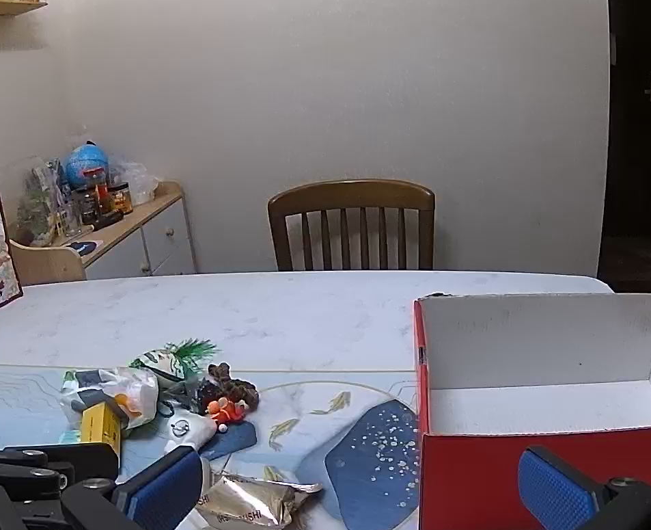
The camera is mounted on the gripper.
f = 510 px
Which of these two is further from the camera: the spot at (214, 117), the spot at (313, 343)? The spot at (214, 117) is further.
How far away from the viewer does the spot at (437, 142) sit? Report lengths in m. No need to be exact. Depth: 1.4 metres.
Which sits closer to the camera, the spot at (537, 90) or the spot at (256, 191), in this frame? The spot at (537, 90), by the look of it.
